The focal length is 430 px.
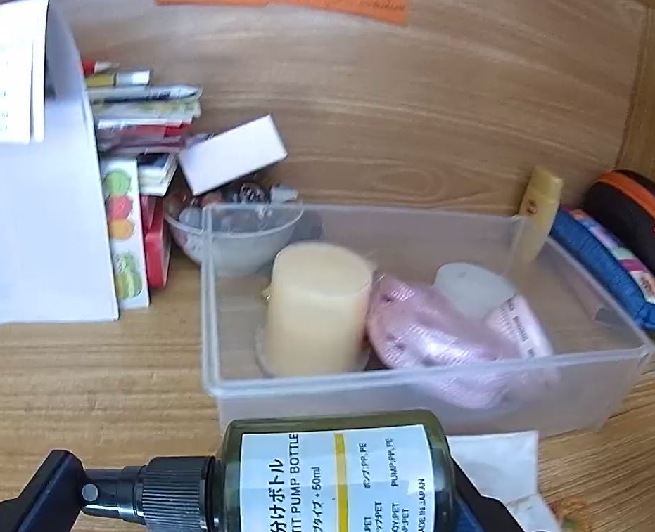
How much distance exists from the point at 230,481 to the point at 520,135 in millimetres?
451

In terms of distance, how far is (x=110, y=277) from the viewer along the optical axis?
0.849 ft

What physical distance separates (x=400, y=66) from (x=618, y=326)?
27.2cm

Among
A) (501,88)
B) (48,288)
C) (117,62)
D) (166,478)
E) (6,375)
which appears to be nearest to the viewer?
(166,478)

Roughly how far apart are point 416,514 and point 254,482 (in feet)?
0.120

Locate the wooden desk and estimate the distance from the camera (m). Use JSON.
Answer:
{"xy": [110, 388], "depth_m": 0.220}

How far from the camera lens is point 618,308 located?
0.776 ft

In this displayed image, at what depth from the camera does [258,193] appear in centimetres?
31.8

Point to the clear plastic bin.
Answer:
(427, 388)

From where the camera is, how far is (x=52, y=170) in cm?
21.1

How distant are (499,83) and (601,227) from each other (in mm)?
183

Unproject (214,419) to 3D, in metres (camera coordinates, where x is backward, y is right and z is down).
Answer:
(-0.215, -0.059, 0.081)

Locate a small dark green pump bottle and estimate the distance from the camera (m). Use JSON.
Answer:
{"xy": [332, 493], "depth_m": 0.082}

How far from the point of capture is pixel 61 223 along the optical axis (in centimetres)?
23.0

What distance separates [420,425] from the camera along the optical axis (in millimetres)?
96

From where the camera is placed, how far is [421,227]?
313mm

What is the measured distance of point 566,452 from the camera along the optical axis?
22.9 cm

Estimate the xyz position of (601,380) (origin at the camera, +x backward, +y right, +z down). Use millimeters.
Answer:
(-208, 162, 57)

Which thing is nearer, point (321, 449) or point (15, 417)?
point (321, 449)

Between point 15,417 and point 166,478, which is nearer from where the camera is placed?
point 166,478
